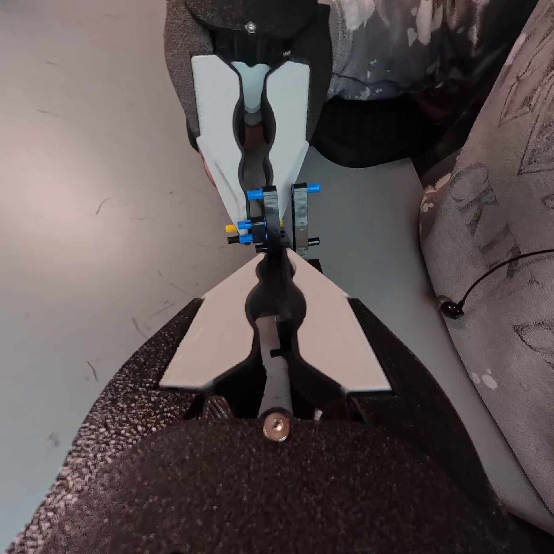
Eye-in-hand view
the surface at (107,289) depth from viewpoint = 6.4 in
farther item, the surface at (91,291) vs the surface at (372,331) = the surface at (91,291)
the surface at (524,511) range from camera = 6.1 in
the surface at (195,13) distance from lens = 4.7 in
